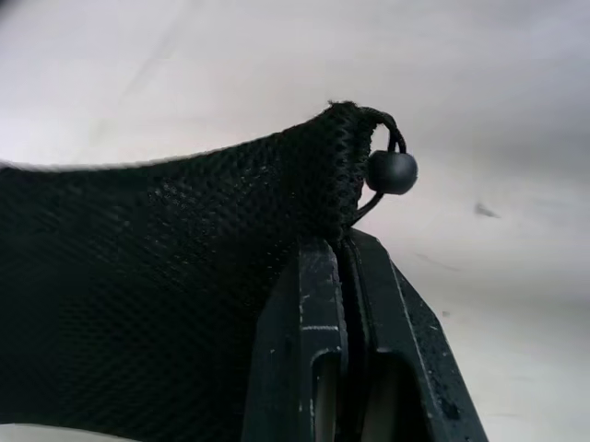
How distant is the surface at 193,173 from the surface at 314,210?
4.8 cm
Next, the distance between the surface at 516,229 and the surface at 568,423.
6.7 cm
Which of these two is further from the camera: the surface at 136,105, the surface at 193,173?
the surface at 136,105
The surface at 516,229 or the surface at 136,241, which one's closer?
the surface at 136,241
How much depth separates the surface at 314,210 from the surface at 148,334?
2.3 cm
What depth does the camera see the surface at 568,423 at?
10.5 cm
